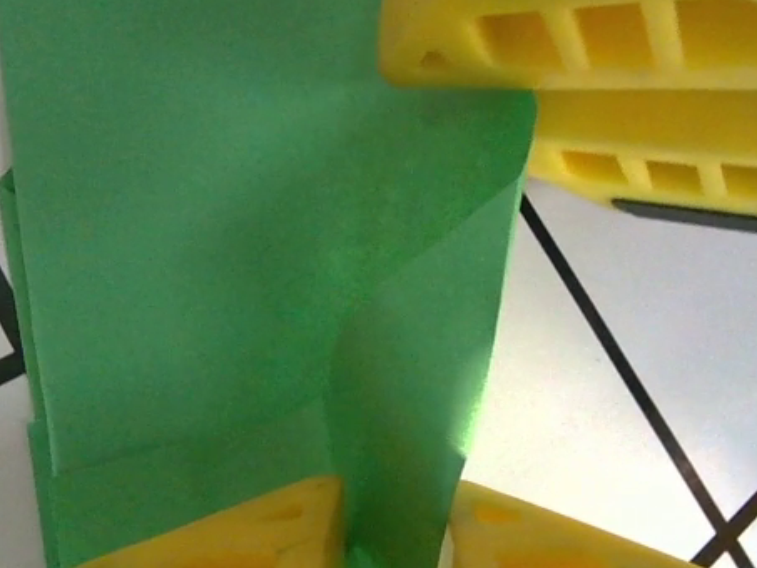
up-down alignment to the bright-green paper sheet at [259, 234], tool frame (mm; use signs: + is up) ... 24
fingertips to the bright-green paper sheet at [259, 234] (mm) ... 56
